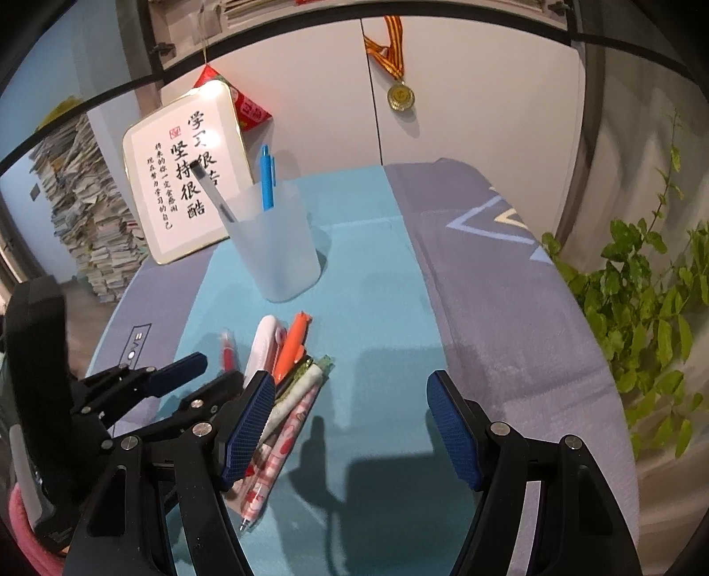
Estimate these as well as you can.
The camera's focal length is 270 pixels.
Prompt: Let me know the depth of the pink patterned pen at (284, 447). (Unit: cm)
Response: roughly 15.6 cm

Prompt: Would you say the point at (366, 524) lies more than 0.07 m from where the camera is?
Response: yep

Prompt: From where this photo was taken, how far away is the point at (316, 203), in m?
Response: roughly 0.377 m

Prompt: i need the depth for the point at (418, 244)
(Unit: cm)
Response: roughly 28.4 cm

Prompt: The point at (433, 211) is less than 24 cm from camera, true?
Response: nope

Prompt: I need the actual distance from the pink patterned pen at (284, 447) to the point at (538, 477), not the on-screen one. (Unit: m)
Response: roughly 0.148 m

